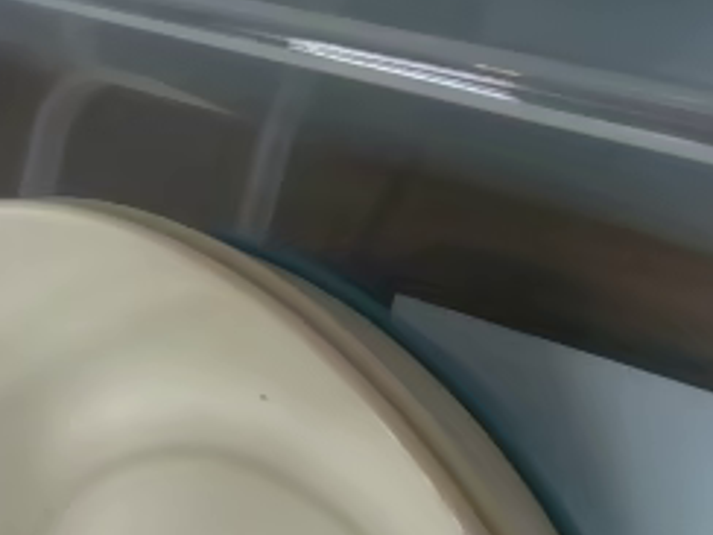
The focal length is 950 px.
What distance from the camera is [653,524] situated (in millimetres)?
167

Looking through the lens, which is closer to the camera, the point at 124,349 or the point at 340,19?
the point at 124,349

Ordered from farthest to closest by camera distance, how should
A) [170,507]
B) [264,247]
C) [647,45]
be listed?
[264,247] → [170,507] → [647,45]

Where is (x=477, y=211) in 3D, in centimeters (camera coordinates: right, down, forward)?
(2.5, -1.1, 18.9)

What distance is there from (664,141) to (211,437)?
0.333 feet

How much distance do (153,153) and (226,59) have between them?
0.100 ft

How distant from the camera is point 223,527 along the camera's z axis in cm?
18.5

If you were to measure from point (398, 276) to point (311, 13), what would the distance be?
0.063 m

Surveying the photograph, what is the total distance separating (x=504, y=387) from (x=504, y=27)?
2.81 inches

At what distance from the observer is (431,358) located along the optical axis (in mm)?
193

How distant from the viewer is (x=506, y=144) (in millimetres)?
187

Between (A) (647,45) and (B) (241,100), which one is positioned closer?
(A) (647,45)

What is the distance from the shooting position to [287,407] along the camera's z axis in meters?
0.169

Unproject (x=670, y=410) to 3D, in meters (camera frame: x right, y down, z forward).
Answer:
(0.057, 0.026, 0.166)

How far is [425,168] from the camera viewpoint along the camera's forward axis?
0.196 meters

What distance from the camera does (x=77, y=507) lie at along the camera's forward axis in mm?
206

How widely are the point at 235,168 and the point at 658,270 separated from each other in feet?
0.335

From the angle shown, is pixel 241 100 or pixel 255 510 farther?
pixel 241 100

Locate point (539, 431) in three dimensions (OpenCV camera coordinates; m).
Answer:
(0.035, 0.031, 0.180)

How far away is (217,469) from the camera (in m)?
0.185

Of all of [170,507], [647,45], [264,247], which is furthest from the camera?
[264,247]

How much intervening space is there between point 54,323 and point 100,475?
3.8 centimetres

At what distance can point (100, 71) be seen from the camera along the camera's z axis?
248 mm
